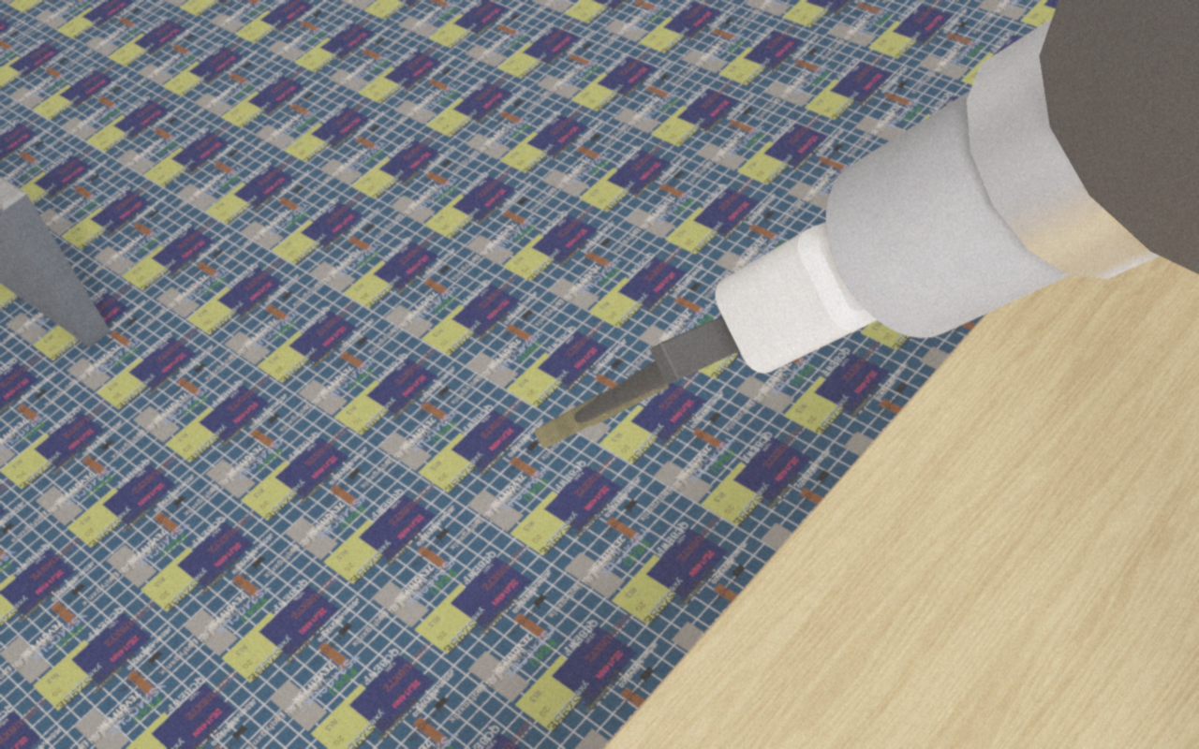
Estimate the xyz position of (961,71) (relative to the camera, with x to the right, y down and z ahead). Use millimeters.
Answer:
(514, -430, 2129)

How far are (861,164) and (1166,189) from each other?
0.096m

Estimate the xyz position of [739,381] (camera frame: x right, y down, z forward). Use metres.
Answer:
(0.170, 0.009, 1.819)

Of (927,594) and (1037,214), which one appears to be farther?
(927,594)

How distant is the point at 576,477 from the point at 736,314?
136.4cm

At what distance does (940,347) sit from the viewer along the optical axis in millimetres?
1801

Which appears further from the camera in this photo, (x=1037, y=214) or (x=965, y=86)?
(x=965, y=86)

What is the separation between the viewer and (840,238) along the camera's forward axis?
14.85 inches

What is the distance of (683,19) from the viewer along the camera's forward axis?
2.321 meters

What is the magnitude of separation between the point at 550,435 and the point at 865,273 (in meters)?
0.170

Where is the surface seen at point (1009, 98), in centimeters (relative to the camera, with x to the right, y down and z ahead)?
(9.0, -6.0, 32.8)

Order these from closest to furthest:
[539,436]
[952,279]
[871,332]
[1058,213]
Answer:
[1058,213]
[952,279]
[539,436]
[871,332]

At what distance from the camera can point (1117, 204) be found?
1.023 feet

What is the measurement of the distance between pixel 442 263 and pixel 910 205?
5.634 ft

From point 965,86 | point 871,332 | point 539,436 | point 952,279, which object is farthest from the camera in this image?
point 965,86

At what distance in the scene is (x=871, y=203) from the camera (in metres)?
0.368

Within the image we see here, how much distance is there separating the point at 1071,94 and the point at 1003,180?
32mm

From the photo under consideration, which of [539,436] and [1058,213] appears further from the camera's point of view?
[539,436]

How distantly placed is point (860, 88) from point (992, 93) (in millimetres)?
1863

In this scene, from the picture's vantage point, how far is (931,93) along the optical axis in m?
2.109

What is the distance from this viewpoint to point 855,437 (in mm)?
1734

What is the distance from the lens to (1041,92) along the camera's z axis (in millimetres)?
320

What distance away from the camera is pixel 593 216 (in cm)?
205.8
